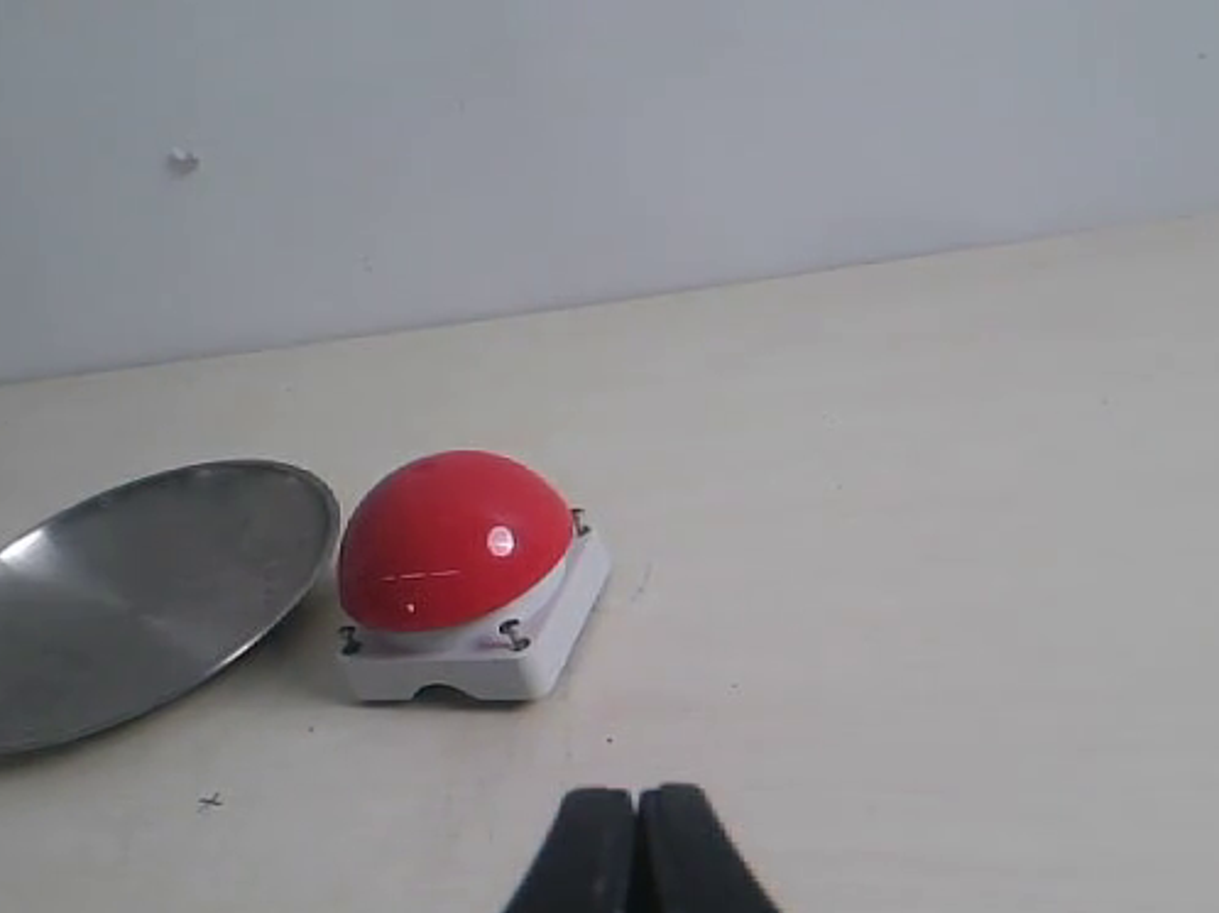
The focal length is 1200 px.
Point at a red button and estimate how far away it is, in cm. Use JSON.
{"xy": [466, 527], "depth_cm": 43.8}
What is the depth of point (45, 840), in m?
0.449
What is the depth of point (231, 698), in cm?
49.5
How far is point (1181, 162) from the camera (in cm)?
62.1
